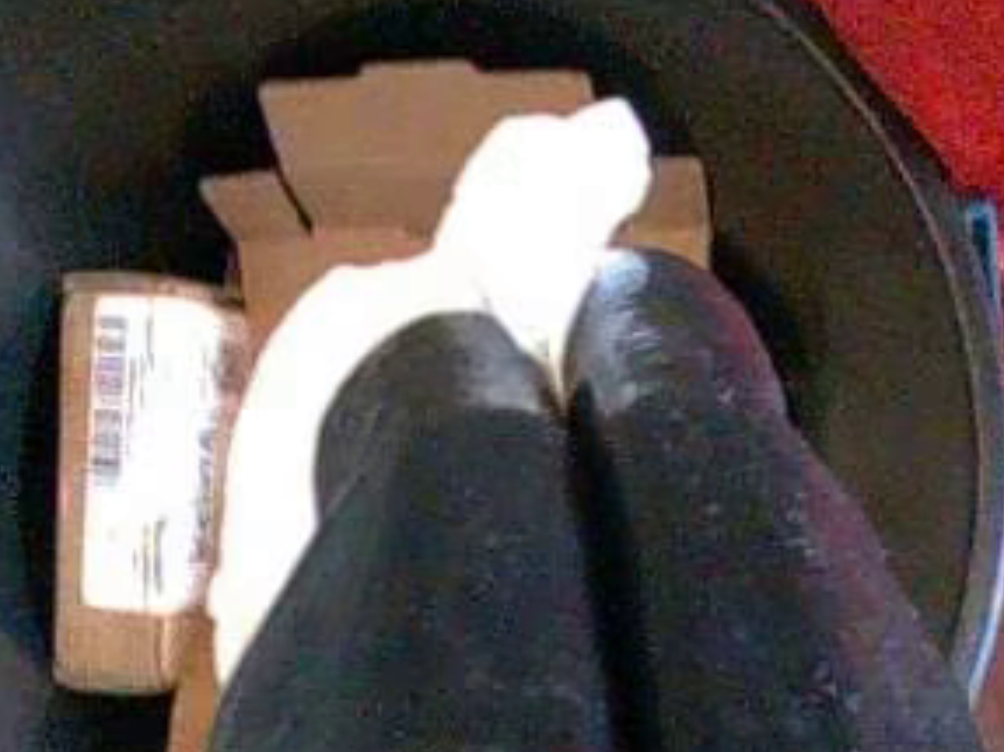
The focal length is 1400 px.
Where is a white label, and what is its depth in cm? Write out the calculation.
Pixel: (166, 351)
Edge pixels: (155, 610), (169, 299)
Size in pixels = √((169 - 155)² + (610 - 299)²) = 311 px
Actual size ≈ 9.4 cm
Distance = focal length × actual size / size in pixels = 1400 × 9.4 / 311 = 42.3 cm
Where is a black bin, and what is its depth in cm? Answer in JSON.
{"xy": [26, 134], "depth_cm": 36.4}
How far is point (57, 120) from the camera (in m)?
0.369
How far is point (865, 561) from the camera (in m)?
0.065
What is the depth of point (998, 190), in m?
0.318
